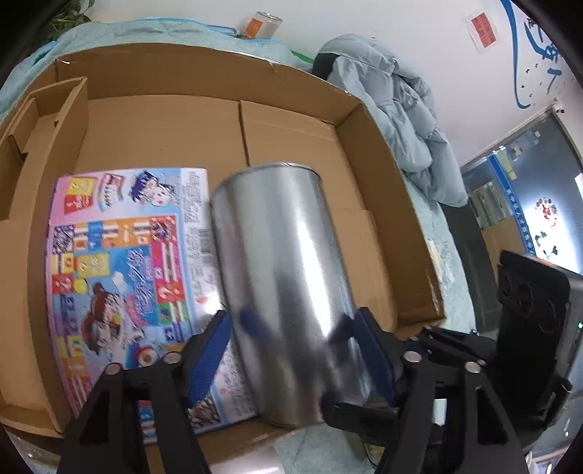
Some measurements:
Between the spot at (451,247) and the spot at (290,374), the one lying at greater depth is the spot at (451,247).
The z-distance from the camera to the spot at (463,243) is 80.5 inches.
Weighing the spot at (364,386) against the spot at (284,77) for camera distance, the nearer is the spot at (364,386).
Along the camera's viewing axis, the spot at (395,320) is 10.8 inches out.
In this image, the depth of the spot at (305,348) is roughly 4.7 inches.
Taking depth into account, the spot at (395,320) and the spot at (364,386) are 6.9 inches apart.
